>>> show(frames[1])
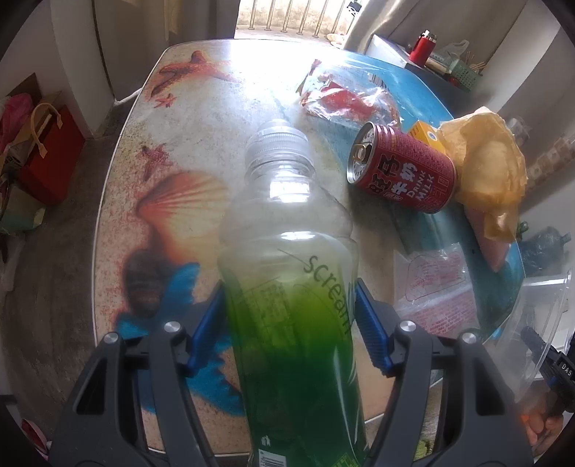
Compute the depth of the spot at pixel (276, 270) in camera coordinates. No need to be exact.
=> 96 mm
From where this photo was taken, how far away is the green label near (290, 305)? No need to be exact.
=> 90 mm
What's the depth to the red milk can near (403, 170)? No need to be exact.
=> 157 mm
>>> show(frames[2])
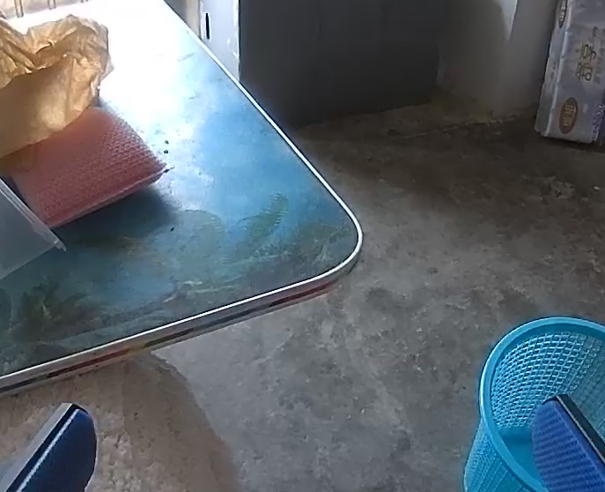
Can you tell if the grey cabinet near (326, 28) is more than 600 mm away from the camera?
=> yes
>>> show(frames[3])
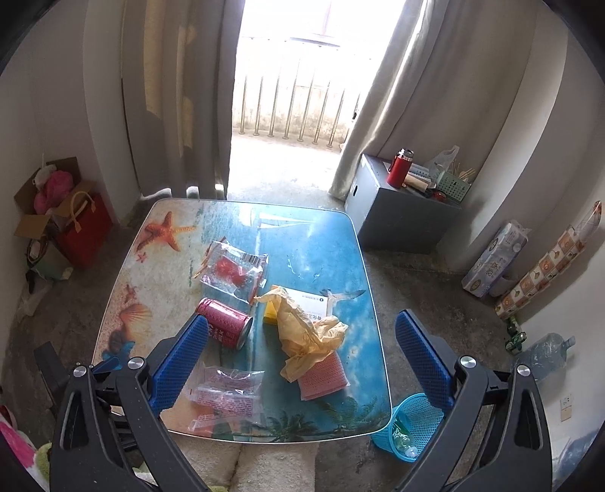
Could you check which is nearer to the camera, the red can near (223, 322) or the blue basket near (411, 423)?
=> the red can
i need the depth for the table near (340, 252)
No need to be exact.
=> 589 mm
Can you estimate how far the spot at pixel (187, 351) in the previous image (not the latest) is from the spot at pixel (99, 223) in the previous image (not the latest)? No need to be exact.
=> 550 mm
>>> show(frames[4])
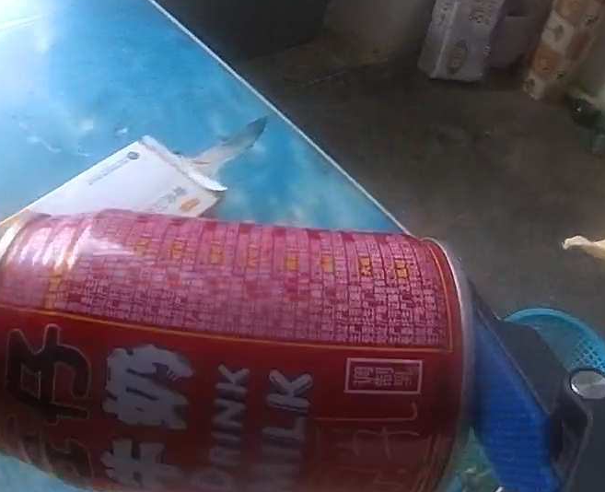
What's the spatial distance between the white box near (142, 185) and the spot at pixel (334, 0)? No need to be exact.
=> 1333 mm
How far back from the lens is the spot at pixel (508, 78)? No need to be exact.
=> 1619 mm
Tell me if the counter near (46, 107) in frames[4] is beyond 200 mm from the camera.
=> yes
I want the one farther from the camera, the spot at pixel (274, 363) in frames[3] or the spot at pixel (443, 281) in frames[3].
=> the spot at pixel (443, 281) in frames[3]
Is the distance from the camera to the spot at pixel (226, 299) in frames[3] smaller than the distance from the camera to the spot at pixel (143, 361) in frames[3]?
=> no
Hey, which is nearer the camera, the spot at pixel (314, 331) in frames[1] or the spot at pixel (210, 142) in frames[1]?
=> the spot at pixel (314, 331) in frames[1]
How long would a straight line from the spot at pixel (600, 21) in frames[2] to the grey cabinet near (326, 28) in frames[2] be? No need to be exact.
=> 705 mm
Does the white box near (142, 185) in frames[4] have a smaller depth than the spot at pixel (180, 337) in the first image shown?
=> no
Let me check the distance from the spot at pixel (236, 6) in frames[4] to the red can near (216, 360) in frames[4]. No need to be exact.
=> 1187 mm
